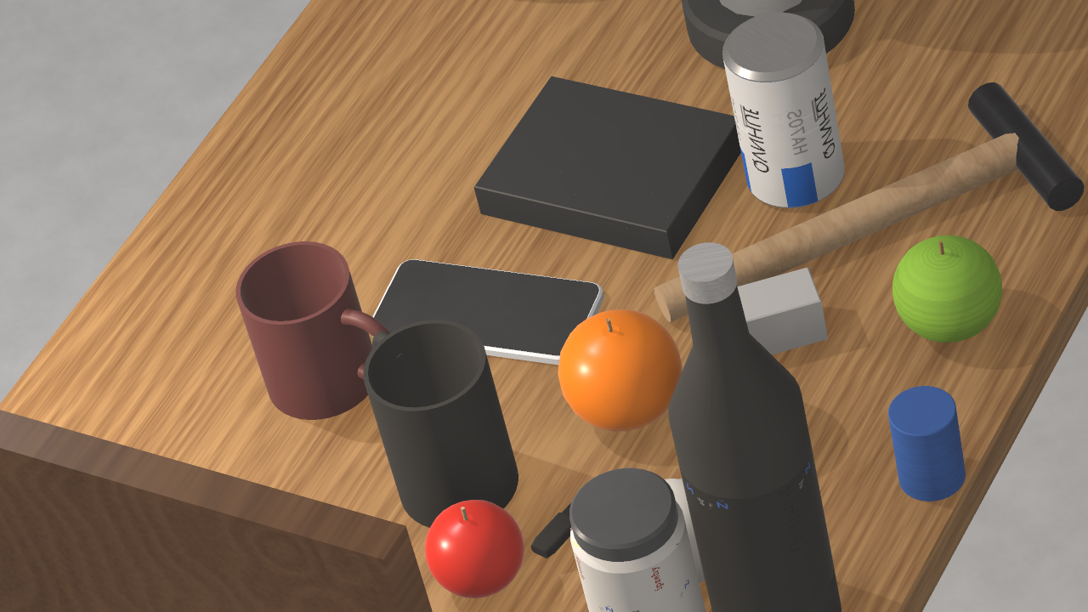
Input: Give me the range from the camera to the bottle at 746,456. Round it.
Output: 2.0 m, roughly.
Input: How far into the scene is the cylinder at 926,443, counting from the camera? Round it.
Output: Around 2.2 m.
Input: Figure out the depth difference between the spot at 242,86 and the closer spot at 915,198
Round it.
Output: By about 1.6 m.
